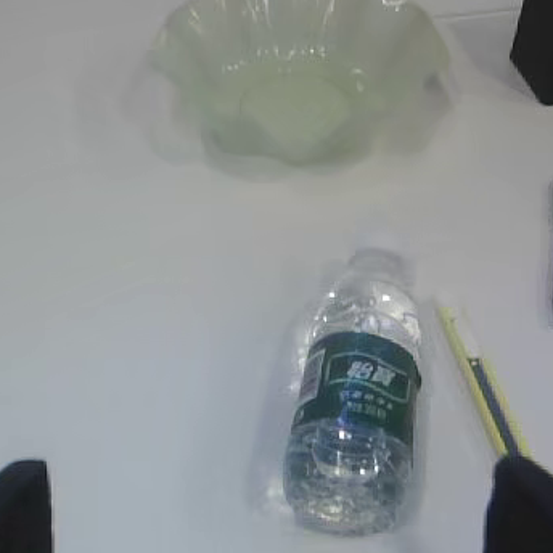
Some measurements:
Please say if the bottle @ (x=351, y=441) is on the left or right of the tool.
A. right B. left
A.
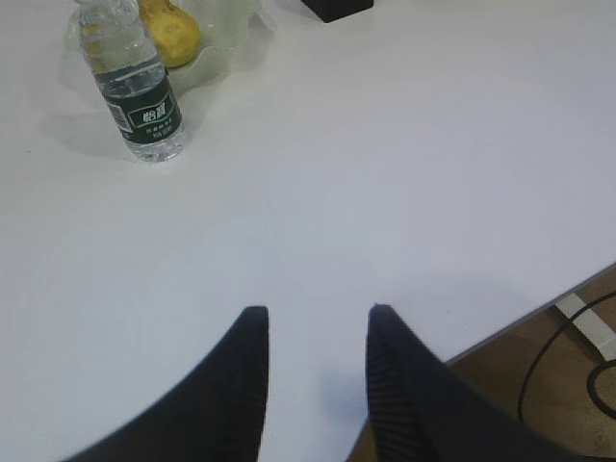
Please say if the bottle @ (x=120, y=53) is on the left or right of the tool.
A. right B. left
B.
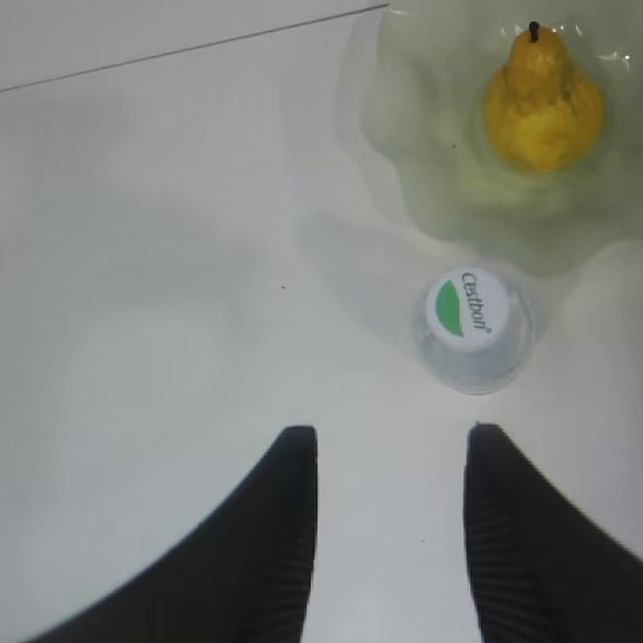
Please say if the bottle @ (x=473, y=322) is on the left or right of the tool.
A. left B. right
B.
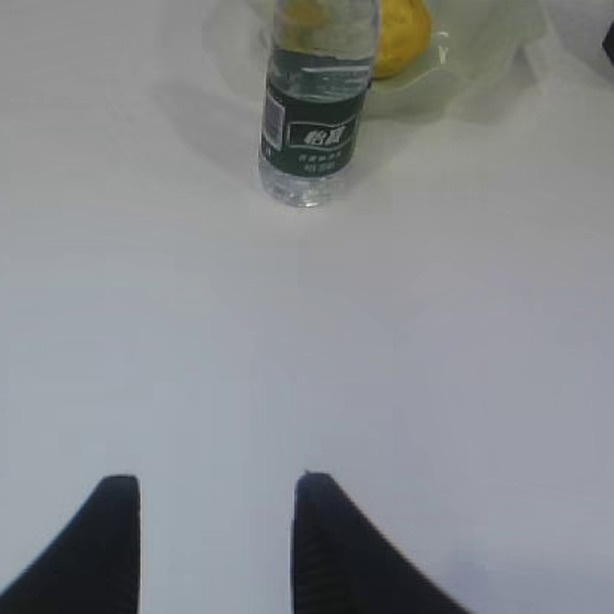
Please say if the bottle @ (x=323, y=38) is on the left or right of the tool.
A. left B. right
B.
